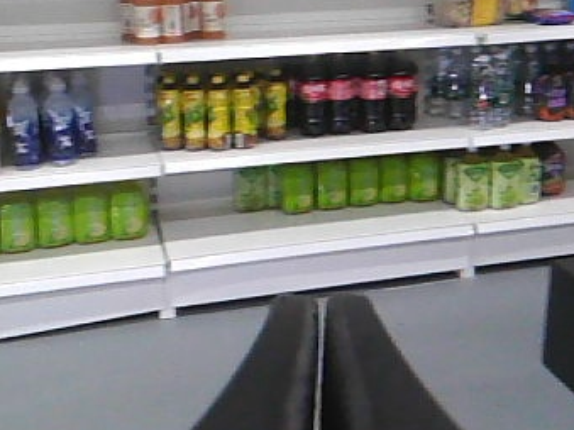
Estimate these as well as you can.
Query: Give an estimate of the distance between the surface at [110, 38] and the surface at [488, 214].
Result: ~1.24 m
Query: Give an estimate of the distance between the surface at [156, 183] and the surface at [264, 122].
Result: ~0.40 m
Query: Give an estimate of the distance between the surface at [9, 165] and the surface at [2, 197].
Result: ~0.11 m
